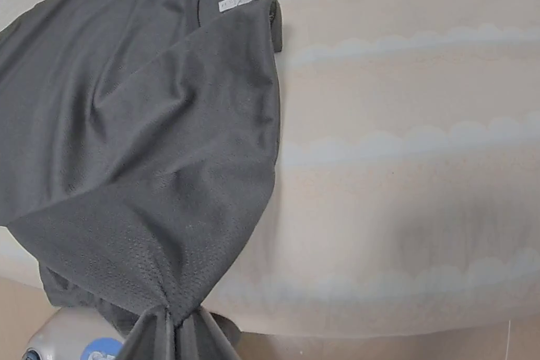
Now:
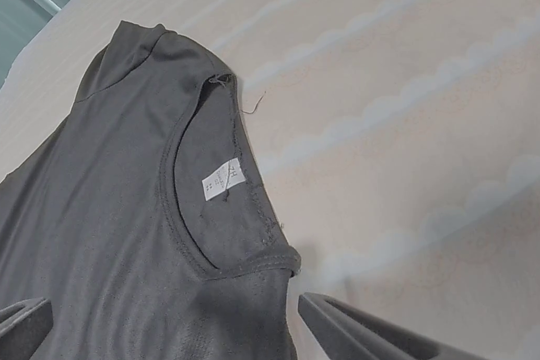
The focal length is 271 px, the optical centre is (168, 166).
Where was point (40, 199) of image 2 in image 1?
[63, 25]
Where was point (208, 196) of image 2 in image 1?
[221, 10]
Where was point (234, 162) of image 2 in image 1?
out of view
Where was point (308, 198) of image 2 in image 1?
[298, 15]
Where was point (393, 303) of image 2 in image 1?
[349, 75]
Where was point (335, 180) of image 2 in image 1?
[319, 7]
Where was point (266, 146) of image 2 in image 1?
out of view
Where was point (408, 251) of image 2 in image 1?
[363, 49]
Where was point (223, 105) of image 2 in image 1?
out of view
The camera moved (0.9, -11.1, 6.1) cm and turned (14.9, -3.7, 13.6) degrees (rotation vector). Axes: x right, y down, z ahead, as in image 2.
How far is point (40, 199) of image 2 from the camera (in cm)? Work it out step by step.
Same point in image 1: (63, 25)
Lens distortion: too large to triangulate
Depth ≈ 33.7 cm
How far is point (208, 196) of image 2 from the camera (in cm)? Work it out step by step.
Same point in image 1: (221, 10)
Lens distortion: too large to triangulate
Depth ≈ 18.9 cm
